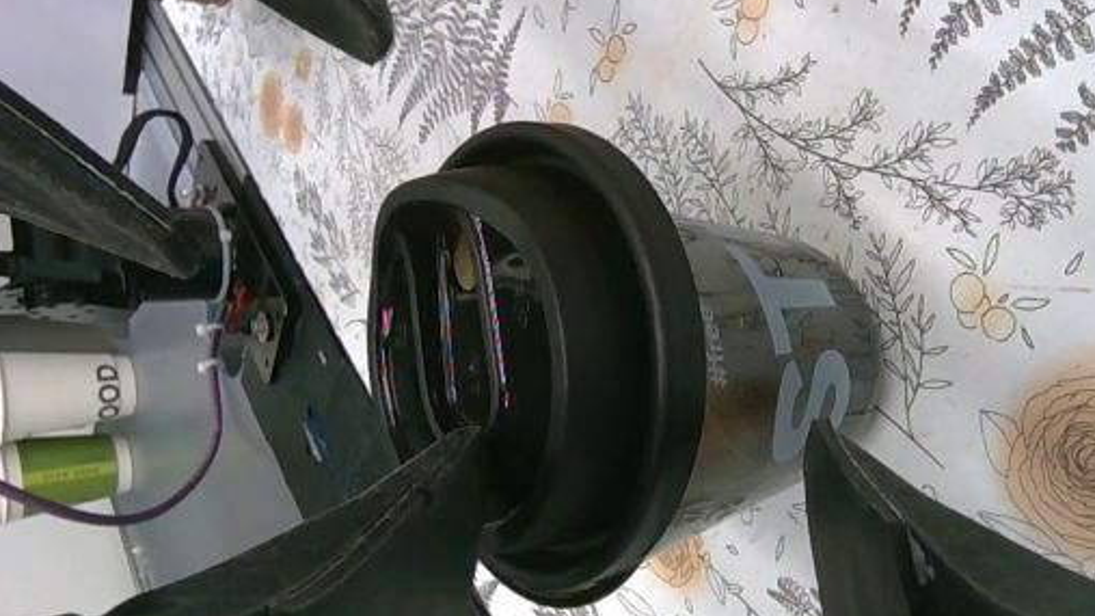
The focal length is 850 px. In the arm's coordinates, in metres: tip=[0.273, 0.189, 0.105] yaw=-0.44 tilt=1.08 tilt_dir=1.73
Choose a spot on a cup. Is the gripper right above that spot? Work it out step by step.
Cup: pixel (646, 362)
Going straight down, the gripper lands at: (647, 447)
Error right in the picture ≈ 0.007 m
Error up in the picture ≈ 0.015 m
Picture right, in the arm's axes = (cos(yaw), sin(yaw)) = (cos(-0.44), sin(-0.44)) = (0.905, -0.426)
Picture up, in the arm's axes = (-sin(yaw), cos(yaw)) = (0.426, 0.905)
Move = error right × picture right + error up × picture up = 0.007 × (0.905, -0.426) + 0.015 × (0.426, 0.905) = (0.013, 0.011) m
New position = tip + move = (0.273, 0.189) + (0.013, 0.011) = (0.286, 0.200) m
Distance to move = √(0.013² + 0.011²) = 0.017 m
Lined up (within 0.02 m)? 0.017 < 0.02, so yes
